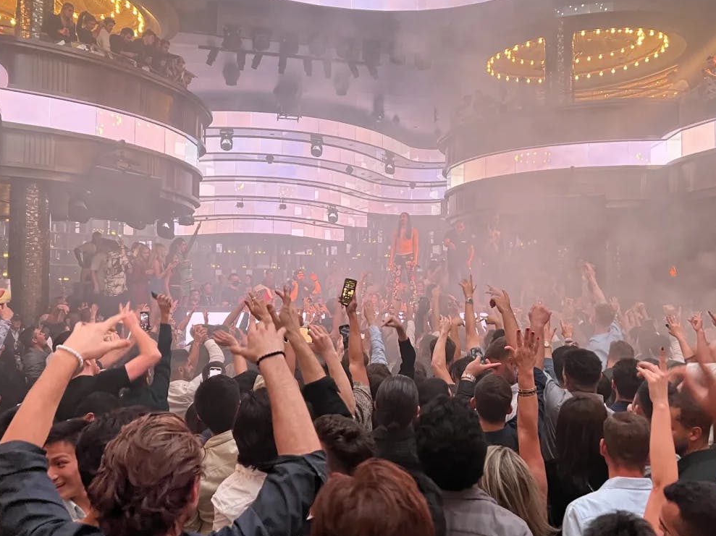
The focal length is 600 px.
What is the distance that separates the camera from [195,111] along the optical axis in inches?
489

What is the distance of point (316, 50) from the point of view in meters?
16.0

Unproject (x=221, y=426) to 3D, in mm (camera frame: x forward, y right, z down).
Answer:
(2730, -615, 713)

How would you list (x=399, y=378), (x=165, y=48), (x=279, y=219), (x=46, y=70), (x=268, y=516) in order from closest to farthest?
(x=268, y=516), (x=399, y=378), (x=46, y=70), (x=165, y=48), (x=279, y=219)

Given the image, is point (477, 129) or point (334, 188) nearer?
point (477, 129)

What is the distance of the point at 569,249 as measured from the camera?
47.9ft

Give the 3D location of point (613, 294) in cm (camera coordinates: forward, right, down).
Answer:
(1360, 580, 59)

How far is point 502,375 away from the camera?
12.3 ft

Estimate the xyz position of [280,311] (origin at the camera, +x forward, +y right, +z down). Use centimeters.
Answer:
(216, -28, 16)

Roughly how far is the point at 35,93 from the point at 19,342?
4600 millimetres

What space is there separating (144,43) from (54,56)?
2036 millimetres

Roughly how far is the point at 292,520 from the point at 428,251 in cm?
2527

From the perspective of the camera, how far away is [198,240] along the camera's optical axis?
2728cm

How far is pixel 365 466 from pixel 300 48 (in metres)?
18.0

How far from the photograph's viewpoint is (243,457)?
212 cm

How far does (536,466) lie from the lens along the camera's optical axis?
239 centimetres

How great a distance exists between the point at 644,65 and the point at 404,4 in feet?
23.4

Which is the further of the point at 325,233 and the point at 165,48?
the point at 325,233

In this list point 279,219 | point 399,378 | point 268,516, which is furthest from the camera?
point 279,219

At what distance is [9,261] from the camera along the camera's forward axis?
9513mm

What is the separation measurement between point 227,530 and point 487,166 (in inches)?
607

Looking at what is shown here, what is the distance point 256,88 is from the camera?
22.3 meters

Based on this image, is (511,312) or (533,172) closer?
(511,312)
